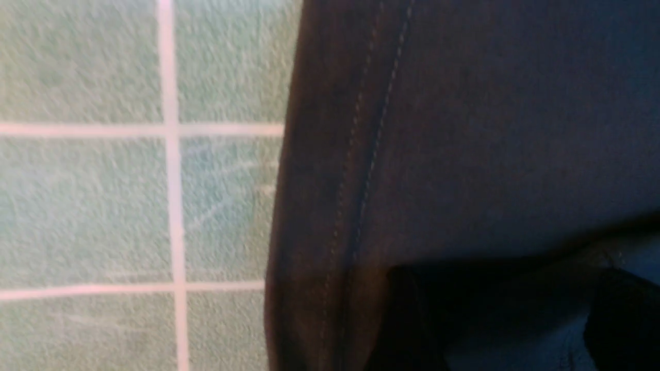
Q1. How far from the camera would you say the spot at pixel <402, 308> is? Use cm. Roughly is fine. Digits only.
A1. 10

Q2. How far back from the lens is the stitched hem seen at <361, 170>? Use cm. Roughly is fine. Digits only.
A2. 10

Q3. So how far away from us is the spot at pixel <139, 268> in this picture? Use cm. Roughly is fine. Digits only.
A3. 11

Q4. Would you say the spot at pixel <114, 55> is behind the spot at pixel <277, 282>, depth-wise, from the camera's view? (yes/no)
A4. No.

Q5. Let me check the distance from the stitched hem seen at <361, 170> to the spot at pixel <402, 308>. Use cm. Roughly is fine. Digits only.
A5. 3

